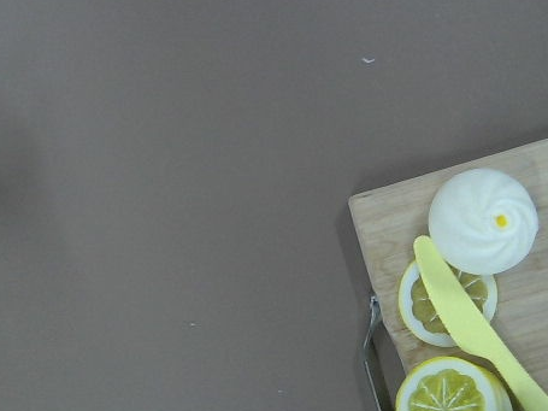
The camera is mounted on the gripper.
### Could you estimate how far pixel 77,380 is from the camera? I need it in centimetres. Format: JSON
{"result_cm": 35.9}

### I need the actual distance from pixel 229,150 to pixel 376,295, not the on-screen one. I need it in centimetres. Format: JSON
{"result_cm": 12.9}

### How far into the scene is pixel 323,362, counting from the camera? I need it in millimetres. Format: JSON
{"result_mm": 358}

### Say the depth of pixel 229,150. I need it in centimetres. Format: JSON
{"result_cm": 35.8}

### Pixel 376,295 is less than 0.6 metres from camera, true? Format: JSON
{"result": true}

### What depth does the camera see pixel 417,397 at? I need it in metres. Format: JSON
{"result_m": 0.325}

